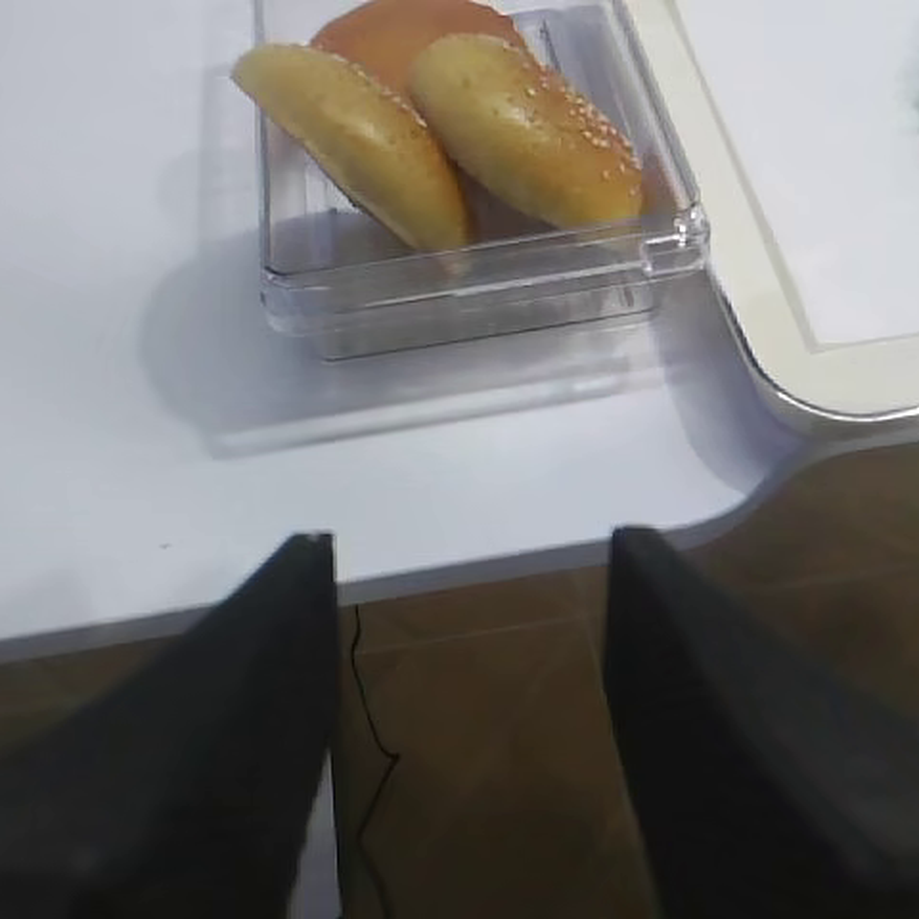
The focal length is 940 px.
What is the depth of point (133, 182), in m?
0.395
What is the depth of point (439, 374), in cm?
33.1
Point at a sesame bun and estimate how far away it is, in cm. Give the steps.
Location: (514, 125)
Edge pixels: (428, 45), (622, 225)
Size in pixels = √((622 − 428)² + (225 − 45)²) = 265 px
True size ≈ 8.2 cm
Distance from the camera = focal length × true size ÷ size in pixels = 940 × 8.2 ÷ 265 = 29.1 cm
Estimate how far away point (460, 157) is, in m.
0.295
